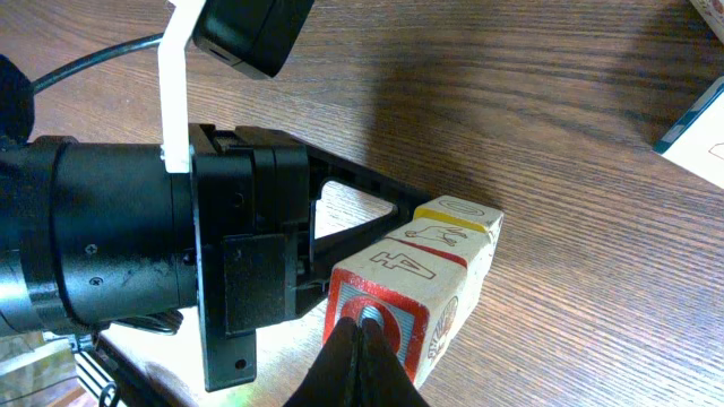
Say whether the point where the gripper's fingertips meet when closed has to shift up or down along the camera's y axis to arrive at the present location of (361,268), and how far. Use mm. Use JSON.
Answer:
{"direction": "up", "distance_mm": 17}

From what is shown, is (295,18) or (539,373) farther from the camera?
(539,373)

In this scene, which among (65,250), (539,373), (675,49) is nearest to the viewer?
(65,250)

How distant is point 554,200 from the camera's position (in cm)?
14.9

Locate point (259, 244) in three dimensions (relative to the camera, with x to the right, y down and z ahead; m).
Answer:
(-0.025, 0.011, 0.092)

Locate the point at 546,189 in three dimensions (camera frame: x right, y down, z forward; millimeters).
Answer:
(78, -5, 151)

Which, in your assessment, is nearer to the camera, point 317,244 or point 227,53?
point 227,53

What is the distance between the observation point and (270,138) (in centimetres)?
11.0

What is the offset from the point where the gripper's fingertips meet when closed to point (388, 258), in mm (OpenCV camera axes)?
(9, -18, 12)

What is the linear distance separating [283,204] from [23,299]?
2.71 inches

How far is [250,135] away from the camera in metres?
0.117

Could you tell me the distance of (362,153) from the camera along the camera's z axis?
194 millimetres

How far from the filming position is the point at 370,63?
0.183 metres

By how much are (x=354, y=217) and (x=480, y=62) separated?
9.9 centimetres

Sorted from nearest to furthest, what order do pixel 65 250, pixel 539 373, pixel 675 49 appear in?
pixel 65 250 < pixel 675 49 < pixel 539 373

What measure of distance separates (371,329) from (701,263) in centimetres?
12.7

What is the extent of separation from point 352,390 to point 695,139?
113mm

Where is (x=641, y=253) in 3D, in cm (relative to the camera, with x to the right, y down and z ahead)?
(10.7, 2.0, 13.7)

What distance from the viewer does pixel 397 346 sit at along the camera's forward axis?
90 millimetres

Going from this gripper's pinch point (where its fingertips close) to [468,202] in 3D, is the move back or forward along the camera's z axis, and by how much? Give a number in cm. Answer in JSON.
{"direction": "forward", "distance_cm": 6.5}

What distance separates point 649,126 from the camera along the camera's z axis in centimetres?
12.9

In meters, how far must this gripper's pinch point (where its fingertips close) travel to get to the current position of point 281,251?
0.030

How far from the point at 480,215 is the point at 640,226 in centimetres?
5.8

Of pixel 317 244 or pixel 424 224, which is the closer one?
pixel 424 224

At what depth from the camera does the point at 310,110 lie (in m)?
0.207

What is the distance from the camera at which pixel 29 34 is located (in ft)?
1.270

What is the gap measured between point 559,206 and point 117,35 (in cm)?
34.7
